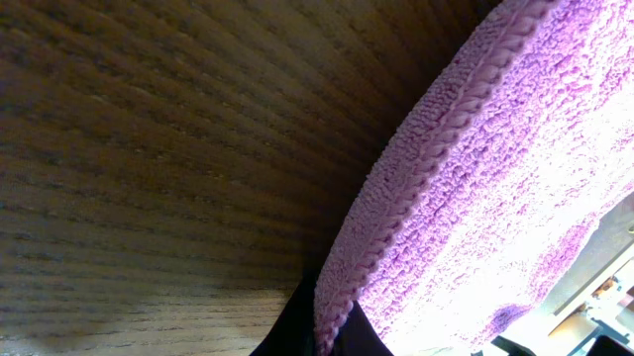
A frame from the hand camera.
### Find the distance between the surface at (138,311) and the camera. Give it in cm. Reply in plain English.
6.8 cm, roughly.

### Find the distance between the surface at (605,52) and the camera. Give it in cm. Reply in plain English.
9.6 cm, roughly.

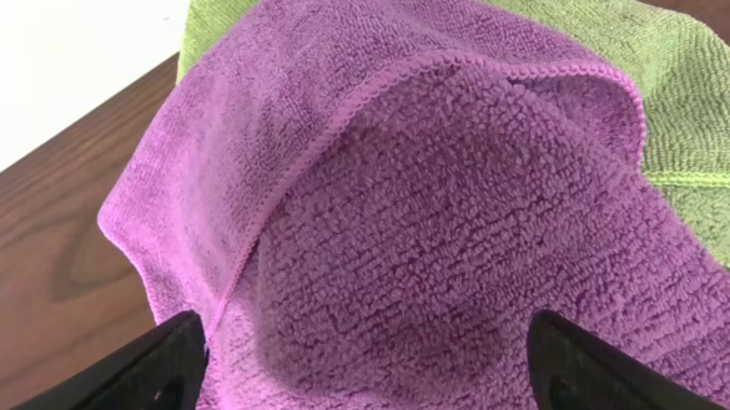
### Find the distance between the surface at (85,252) and the camera. Give it in cm. Reply in plain English.
23.1 cm, roughly.

### Find the distance between the surface at (135,355) and the camera. Give it in cm. Reply in plain English.
7.2 cm, roughly.

